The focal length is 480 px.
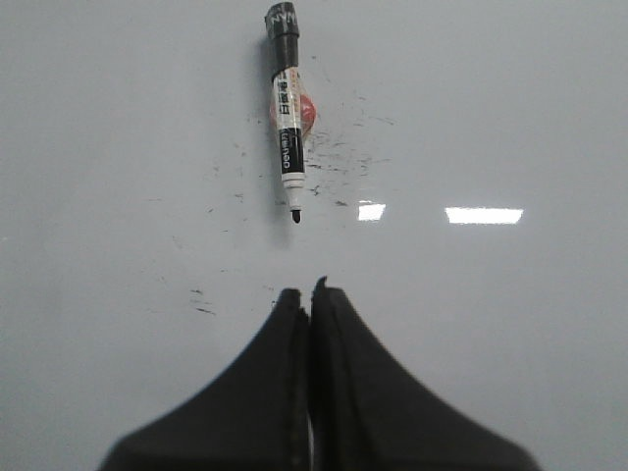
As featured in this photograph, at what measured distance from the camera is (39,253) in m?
0.317

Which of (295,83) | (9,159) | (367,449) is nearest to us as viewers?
(367,449)

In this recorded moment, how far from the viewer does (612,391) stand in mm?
311

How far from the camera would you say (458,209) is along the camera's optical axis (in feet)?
1.044

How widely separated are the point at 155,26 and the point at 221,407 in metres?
0.314

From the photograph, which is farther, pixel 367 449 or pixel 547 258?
pixel 547 258

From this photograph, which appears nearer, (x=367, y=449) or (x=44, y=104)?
(x=367, y=449)

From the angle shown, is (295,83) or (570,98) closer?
(295,83)

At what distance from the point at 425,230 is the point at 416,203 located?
0.060ft

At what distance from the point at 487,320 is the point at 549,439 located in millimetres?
85

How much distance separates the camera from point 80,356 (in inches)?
12.35

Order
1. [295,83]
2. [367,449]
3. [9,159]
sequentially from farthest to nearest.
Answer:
1. [9,159]
2. [295,83]
3. [367,449]

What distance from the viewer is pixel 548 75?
1.059ft

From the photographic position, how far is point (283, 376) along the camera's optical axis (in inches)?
3.12

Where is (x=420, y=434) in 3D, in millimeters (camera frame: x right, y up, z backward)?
(14, -29, -63)

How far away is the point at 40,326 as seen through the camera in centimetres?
31.5

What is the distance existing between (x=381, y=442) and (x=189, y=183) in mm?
280

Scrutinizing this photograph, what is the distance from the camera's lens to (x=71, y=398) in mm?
313

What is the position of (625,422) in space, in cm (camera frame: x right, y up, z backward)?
(19.9, -13.4, -31.0)

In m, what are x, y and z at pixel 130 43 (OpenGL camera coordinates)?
(-0.123, 0.114, -0.325)

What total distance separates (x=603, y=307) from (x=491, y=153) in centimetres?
12.3

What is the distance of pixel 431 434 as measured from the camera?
0.063 m

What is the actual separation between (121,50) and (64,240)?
0.132 meters
